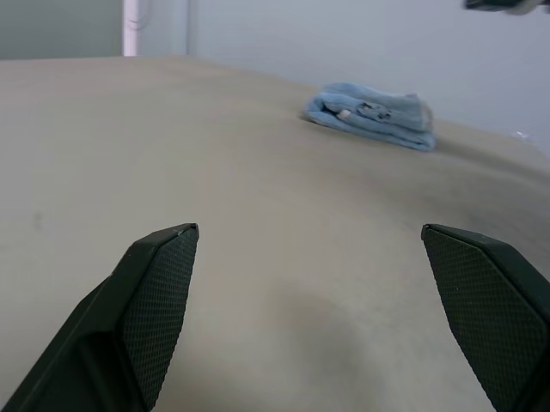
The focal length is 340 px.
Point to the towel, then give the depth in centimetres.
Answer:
x=369, y=116, 47 cm
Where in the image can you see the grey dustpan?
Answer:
can't see any grey dustpan
